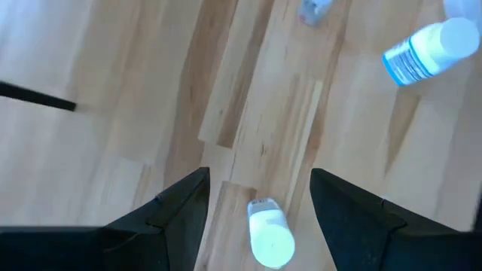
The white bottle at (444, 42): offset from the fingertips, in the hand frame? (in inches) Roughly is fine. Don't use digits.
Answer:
Right by seven inches, up by two inches, forward by six inches.
